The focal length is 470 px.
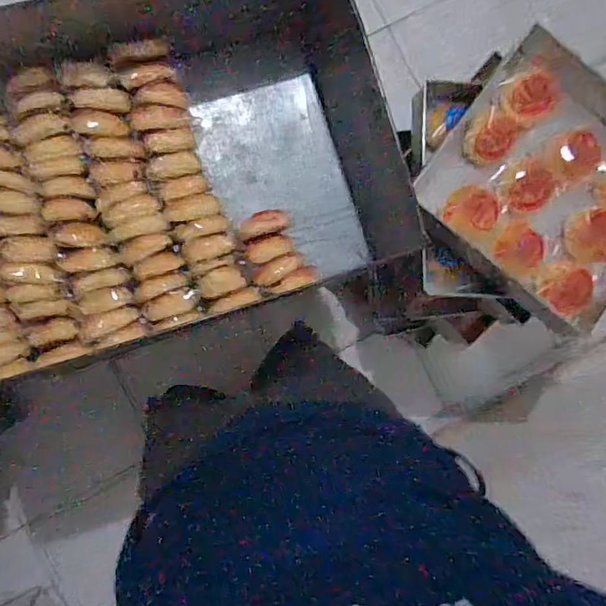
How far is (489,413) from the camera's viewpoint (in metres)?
1.033

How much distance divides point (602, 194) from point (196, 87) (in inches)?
31.09

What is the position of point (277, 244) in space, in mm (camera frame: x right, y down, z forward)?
(-51, -102, 831)

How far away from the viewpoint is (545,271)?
0.974 m

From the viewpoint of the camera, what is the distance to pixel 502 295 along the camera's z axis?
962 mm

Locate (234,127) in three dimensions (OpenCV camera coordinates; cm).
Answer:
(-13.8, -33.6, 90.8)

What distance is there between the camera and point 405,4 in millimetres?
1658

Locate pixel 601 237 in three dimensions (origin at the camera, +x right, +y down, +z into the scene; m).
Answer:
(0.550, -0.123, 0.992)

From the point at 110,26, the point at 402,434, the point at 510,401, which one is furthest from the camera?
the point at 510,401

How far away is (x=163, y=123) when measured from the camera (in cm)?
79.3

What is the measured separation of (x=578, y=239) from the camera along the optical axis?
99.5cm

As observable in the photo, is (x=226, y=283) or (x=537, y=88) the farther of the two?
(x=537, y=88)

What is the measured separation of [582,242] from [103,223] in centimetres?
89.1

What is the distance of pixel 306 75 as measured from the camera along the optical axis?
36.65 inches

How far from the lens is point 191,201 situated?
0.802 m

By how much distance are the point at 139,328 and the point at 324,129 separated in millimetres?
528

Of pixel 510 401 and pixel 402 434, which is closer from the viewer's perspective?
pixel 402 434

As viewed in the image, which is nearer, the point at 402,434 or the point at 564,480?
the point at 402,434

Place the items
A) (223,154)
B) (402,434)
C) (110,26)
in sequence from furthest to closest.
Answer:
(223,154) → (110,26) → (402,434)

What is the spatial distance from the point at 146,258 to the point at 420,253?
534 mm

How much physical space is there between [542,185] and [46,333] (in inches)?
35.89

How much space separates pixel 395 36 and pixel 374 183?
33.52 inches

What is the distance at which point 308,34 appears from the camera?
904mm
